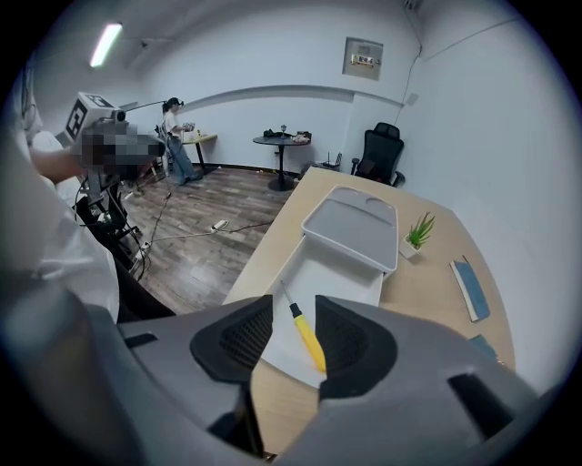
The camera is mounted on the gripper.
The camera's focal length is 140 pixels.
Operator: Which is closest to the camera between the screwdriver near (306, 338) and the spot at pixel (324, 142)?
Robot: That would be the screwdriver near (306, 338).
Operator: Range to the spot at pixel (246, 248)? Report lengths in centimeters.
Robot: About 127 centimeters.
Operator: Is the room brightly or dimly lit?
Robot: Brightly lit.
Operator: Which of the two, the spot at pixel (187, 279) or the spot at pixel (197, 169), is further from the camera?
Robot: I'd go with the spot at pixel (197, 169).
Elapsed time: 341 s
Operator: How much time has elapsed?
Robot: 341 seconds.
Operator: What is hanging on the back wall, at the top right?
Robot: A framed picture.
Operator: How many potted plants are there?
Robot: There is one potted plant.
